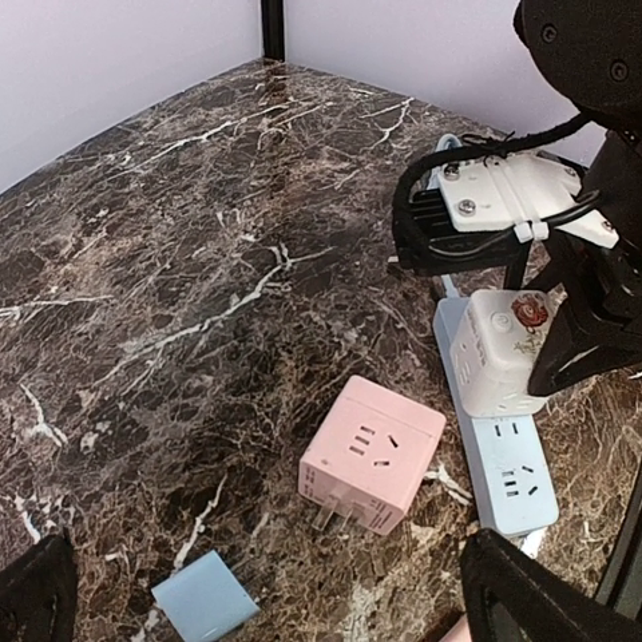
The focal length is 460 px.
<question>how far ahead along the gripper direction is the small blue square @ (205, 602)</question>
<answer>The small blue square @ (205, 602) is 6.5 centimetres ahead.</answer>
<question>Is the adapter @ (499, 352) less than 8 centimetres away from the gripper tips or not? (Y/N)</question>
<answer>N.</answer>
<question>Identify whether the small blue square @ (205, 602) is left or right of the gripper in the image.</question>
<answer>The answer is left.</answer>
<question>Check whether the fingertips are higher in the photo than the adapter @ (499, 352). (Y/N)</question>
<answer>N.</answer>
